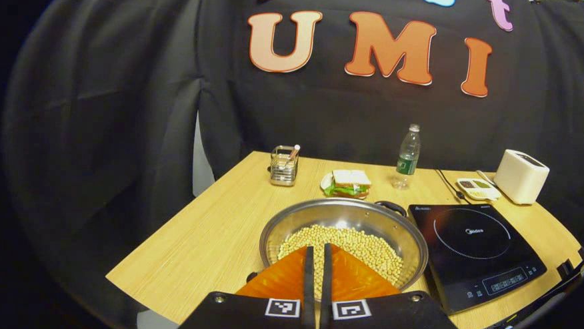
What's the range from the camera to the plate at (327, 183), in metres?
0.627 metres
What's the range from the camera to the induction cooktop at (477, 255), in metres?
0.254 metres
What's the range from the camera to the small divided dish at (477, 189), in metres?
0.508 metres
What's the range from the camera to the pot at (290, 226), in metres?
0.380 metres
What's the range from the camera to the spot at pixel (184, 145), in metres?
0.838 metres
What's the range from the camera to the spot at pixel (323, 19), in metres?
0.635 metres
